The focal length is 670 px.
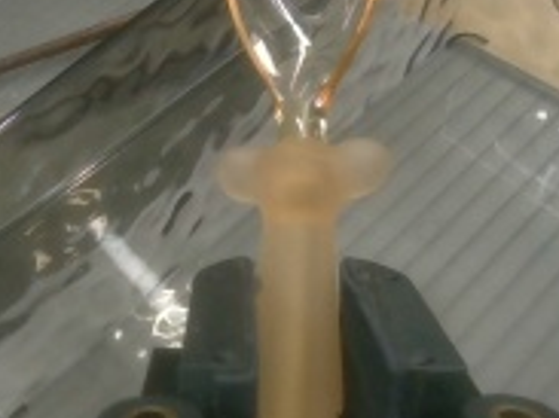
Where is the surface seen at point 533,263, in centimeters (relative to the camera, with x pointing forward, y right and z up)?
(23.9, 8.9, -2.0)

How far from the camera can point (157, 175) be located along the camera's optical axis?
0.647 feet

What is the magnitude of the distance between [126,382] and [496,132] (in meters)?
0.173

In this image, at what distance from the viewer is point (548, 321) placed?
8.90 inches

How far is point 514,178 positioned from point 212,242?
11.8 cm

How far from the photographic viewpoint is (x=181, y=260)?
0.771 feet

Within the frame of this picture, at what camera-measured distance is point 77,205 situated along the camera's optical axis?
0.178m

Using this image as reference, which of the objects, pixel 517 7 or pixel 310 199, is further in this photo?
pixel 517 7

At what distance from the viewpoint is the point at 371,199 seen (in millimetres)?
256

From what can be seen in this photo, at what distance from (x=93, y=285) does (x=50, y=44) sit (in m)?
0.148

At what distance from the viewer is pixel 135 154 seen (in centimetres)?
18.5

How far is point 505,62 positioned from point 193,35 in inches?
5.66

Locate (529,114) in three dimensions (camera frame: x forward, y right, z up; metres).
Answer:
(0.279, 0.101, 0.037)

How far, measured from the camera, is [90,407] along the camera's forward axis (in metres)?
0.211

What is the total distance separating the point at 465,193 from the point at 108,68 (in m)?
0.138

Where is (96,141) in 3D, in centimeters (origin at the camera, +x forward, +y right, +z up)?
(21.1, -5.9, 2.1)

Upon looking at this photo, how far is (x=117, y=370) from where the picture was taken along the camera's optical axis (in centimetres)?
21.8

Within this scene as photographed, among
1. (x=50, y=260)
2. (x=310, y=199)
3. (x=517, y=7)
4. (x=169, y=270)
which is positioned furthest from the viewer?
(x=517, y=7)

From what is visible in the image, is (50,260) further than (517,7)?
No

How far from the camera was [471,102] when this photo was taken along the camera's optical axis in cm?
28.4

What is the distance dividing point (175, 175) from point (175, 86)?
0.038 m

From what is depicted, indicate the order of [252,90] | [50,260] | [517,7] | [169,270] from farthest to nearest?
1. [517,7]
2. [169,270]
3. [252,90]
4. [50,260]
